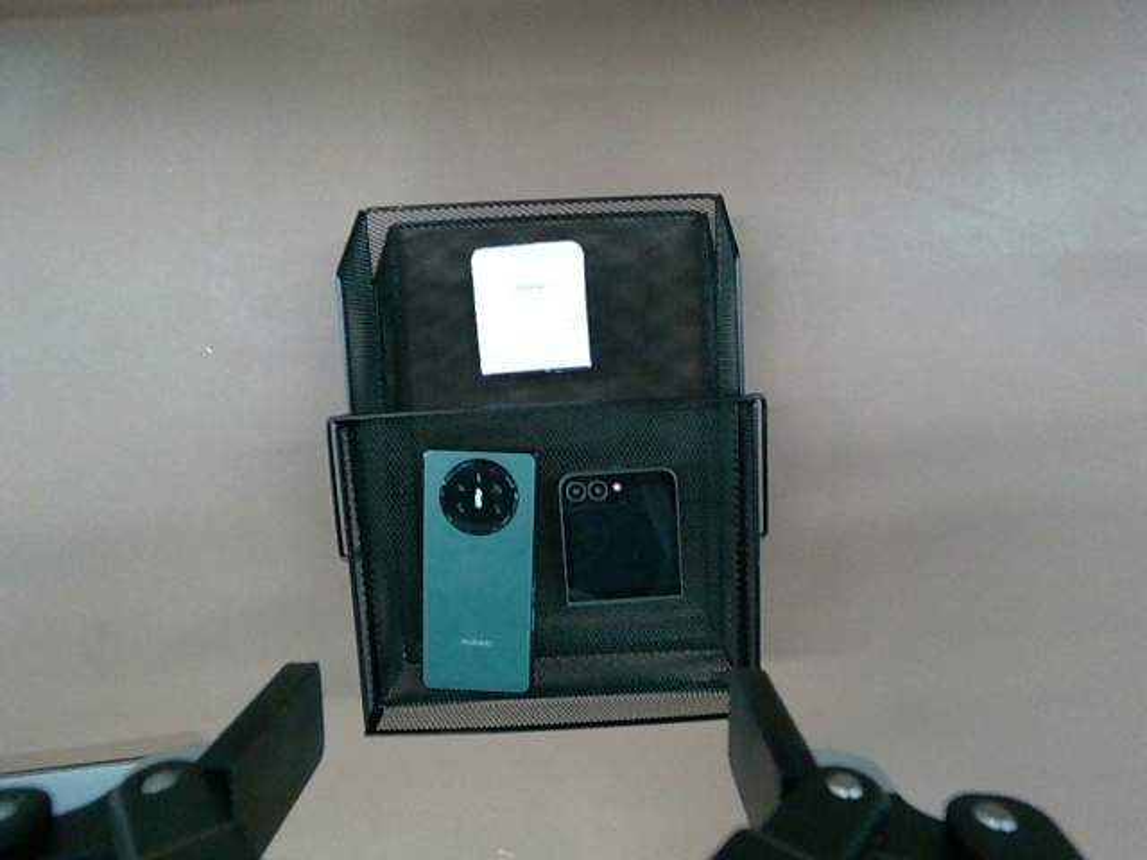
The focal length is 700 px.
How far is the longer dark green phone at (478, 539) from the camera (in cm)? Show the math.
Physical span ~ 15.3 cm
Endpoints: (476, 690), (480, 452)
Span in pixels = sqrt((480 - 476)**2 + (690 - 452)**2) = 238 px
Distance from the camera = focal length * physical span / span in pixels = 700 * 15.3 / 238 = 45.0 cm
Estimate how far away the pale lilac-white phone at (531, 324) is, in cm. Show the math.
Physical span ~ 9.7 cm
Endpoints: (526, 245), (535, 371)
Span in pixels = sqrt((535 - 526)**2 + (371 - 245)**2) = 126 px
Distance from the camera = focal length * physical span / span in pixels = 700 * 9.7 / 126 = 53.9 cm
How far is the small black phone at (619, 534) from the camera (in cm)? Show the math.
Physical span ~ 8.1 cm
Endpoints: (616, 470), (624, 600)
Span in pixels = sqrt((624 - 616)**2 + (600 - 470)**2) = 130 px
Distance from the camera = focal length * physical span / span in pixels = 700 * 8.1 / 130 = 43.6 cm
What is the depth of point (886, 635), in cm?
57.9
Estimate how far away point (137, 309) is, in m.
0.541
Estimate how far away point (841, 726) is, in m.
0.589
